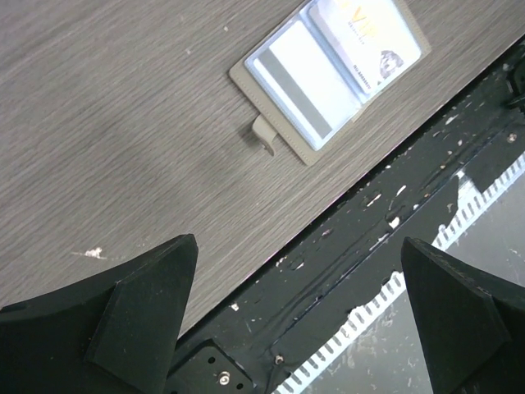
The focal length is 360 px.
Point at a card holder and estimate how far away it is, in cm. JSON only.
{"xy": [346, 44], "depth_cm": 29.5}
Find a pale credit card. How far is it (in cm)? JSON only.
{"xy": [363, 26], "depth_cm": 29.3}
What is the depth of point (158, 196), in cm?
27.3
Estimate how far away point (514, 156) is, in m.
0.41
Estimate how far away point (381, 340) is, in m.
0.38
